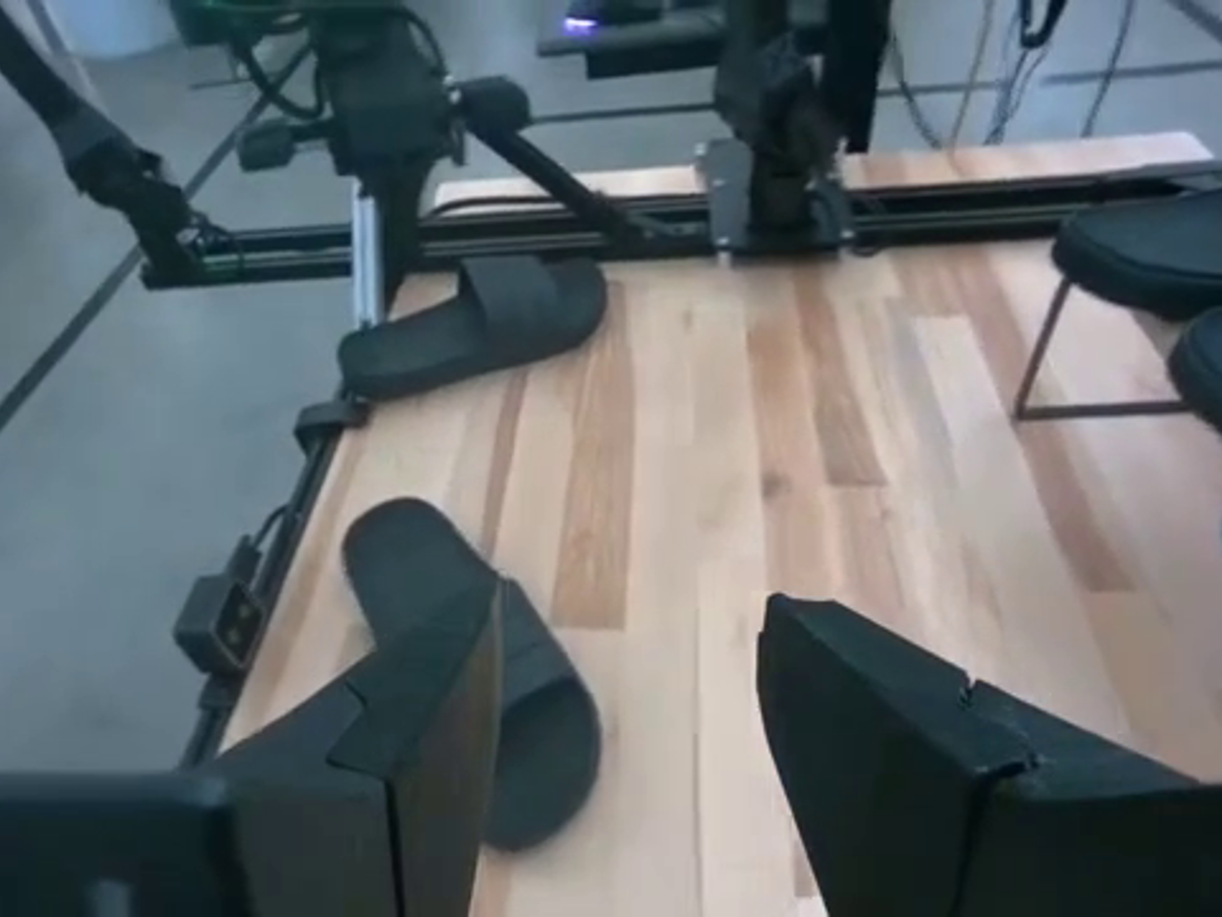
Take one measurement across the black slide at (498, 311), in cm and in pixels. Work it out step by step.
True size ≈ 23.4 cm
Endpoints: (339, 355), (604, 282)
Size in pixels = sqrt((604 - 339)^2 + (355 - 282)^2) = 275 px
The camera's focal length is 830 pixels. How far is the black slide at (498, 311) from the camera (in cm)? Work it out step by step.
Depth = focal length * true size / size in pixels = 830 * 23.4 / 275 = 70.6 cm
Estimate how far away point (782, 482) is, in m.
0.568
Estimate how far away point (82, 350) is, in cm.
233.0
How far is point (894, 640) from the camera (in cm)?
8.6
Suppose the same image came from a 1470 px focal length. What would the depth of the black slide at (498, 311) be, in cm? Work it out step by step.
Depth = focal length * true size / size in pixels = 1470 * 23.4 / 275 = 125.1 cm
